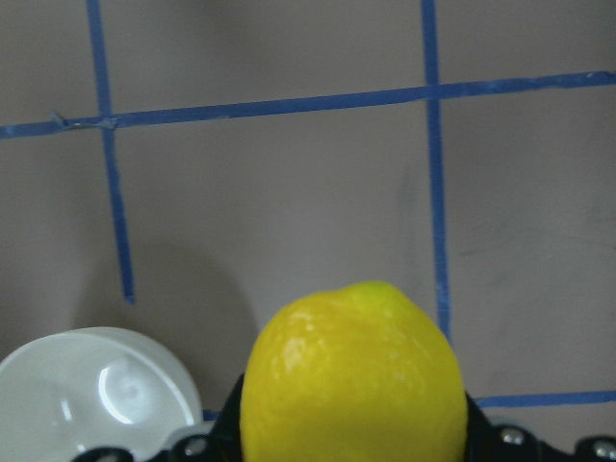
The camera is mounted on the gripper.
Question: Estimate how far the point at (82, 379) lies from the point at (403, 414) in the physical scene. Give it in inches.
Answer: 12.9 inches

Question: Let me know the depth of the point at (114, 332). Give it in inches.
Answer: 12.4 inches

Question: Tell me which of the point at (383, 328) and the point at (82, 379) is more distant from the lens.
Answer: the point at (82, 379)

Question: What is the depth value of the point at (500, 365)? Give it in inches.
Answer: 13.7 inches

